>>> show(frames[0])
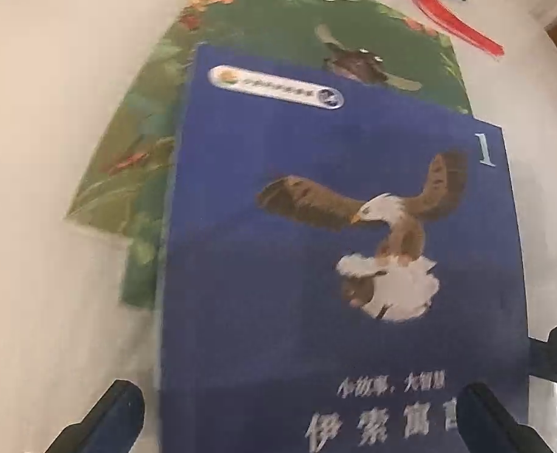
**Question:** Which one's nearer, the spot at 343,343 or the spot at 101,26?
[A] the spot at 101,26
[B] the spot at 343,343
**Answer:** [B] the spot at 343,343

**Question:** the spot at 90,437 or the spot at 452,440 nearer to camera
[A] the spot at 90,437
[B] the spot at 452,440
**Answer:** [A] the spot at 90,437

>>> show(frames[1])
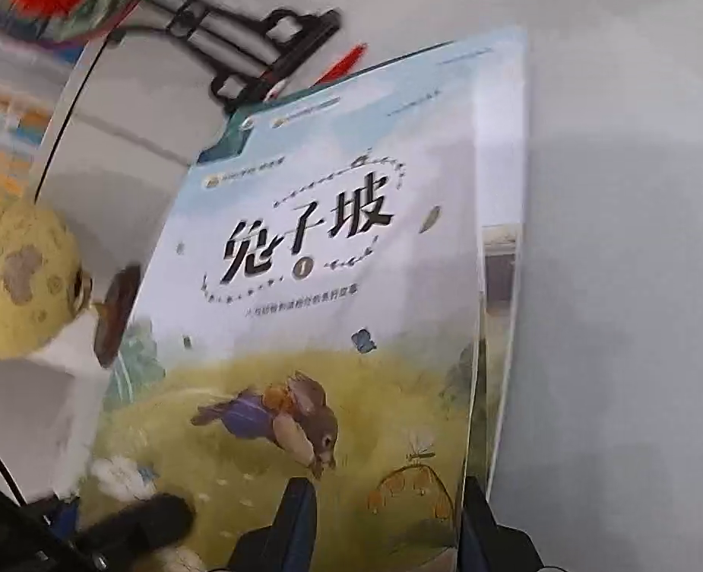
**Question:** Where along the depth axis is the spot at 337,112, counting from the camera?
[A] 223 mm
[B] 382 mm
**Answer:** [A] 223 mm

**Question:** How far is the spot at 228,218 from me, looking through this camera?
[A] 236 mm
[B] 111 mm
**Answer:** [A] 236 mm

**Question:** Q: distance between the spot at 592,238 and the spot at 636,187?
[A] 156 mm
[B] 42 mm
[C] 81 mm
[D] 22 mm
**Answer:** [D] 22 mm

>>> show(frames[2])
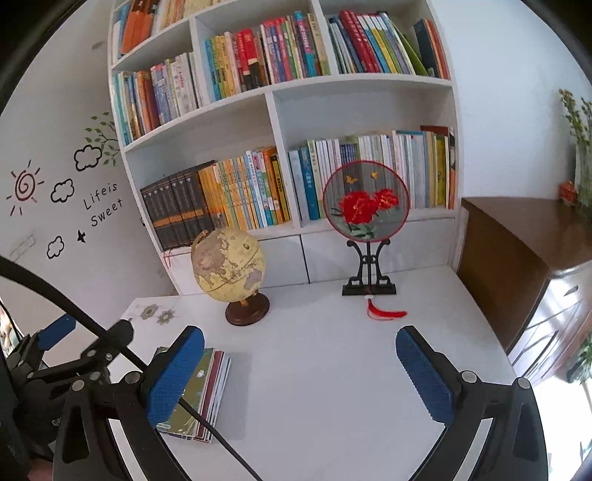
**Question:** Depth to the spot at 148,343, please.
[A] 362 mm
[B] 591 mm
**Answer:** [B] 591 mm

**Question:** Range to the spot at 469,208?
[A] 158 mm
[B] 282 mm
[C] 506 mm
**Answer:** [C] 506 mm

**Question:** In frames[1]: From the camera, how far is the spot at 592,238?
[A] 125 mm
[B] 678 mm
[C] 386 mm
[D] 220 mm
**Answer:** [A] 125 mm

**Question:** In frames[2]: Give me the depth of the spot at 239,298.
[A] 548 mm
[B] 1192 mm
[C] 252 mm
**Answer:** [A] 548 mm

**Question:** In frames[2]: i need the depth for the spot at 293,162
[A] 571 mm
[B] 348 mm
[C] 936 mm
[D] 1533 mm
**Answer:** [A] 571 mm

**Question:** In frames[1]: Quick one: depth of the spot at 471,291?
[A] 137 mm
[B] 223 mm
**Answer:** [A] 137 mm

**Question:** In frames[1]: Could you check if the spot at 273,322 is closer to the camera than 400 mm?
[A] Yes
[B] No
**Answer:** [A] Yes

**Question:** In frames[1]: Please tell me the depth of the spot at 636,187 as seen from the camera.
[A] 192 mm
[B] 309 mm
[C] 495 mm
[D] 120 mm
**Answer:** [D] 120 mm

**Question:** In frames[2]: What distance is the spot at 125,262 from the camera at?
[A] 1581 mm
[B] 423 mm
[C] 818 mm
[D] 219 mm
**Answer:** [A] 1581 mm

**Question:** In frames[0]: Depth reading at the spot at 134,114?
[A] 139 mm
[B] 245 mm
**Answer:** [A] 139 mm

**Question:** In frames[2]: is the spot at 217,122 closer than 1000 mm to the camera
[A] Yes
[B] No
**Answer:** [A] Yes

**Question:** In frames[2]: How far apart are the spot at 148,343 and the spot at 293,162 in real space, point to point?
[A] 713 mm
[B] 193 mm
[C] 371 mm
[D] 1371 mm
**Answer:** [A] 713 mm

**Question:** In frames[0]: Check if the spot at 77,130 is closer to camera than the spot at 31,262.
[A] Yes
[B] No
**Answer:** [B] No

